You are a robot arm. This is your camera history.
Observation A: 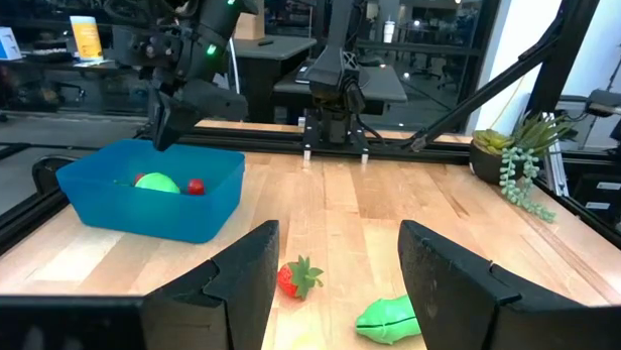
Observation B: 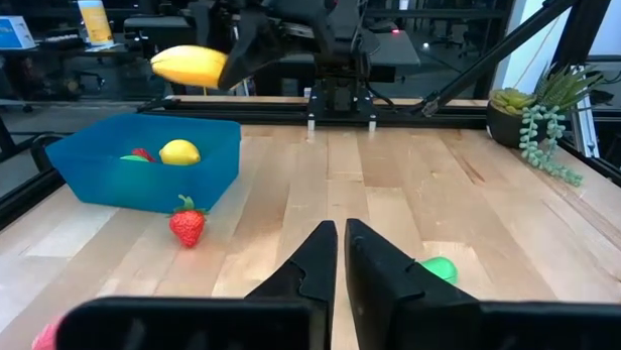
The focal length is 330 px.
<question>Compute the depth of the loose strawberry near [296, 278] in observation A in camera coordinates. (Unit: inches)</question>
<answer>11.6 inches.</answer>
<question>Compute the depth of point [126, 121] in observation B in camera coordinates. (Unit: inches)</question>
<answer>17.1 inches.</answer>
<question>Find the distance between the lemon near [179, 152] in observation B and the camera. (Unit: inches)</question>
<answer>15.9 inches.</answer>
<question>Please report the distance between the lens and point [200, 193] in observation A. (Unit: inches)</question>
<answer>17.5 inches.</answer>
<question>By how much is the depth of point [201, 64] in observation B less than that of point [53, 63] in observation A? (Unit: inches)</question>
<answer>52.3 inches.</answer>
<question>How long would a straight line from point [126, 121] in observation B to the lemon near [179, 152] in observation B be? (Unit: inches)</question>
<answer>3.9 inches.</answer>
